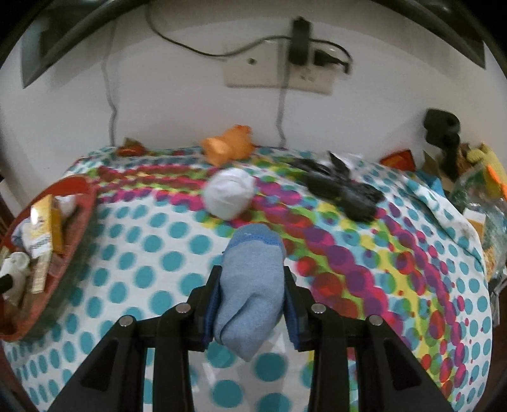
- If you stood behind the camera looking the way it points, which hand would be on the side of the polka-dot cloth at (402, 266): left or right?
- Right.
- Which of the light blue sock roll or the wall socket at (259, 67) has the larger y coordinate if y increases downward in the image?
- The light blue sock roll.
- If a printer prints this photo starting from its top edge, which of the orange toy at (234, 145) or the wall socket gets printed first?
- The wall socket.
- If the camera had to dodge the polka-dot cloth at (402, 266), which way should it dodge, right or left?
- Left.
